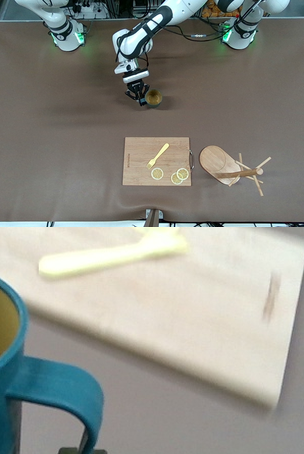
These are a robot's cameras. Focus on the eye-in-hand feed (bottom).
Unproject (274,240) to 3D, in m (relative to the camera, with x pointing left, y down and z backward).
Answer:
(-0.135, -0.111, -0.454)

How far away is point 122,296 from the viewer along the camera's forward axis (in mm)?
343

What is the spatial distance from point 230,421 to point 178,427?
0.04 metres

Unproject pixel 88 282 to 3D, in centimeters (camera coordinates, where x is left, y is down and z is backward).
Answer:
(5.7, -5.2, -34.9)

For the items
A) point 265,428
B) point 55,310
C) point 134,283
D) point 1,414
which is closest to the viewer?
point 1,414

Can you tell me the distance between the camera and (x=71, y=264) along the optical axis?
354 mm

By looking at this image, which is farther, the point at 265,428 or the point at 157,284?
the point at 157,284

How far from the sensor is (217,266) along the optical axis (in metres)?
0.40

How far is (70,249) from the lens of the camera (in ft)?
1.24

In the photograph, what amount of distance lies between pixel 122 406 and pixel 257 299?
0.17m

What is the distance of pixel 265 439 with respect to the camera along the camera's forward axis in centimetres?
29.0

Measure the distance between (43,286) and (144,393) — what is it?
0.424ft

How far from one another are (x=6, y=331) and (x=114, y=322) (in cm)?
19.7

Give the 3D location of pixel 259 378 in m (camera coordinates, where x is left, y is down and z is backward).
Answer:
(-0.080, 0.028, -0.309)

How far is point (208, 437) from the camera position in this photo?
0.28 m

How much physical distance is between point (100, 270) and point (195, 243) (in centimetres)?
11.5

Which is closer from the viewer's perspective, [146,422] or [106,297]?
[146,422]

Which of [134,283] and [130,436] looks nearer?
[130,436]

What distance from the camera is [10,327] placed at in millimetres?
123

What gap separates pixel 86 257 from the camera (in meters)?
0.36

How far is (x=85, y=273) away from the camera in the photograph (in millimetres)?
356

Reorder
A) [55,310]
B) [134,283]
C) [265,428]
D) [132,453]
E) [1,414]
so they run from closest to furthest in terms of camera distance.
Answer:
[1,414], [132,453], [265,428], [55,310], [134,283]

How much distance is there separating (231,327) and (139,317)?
0.08m
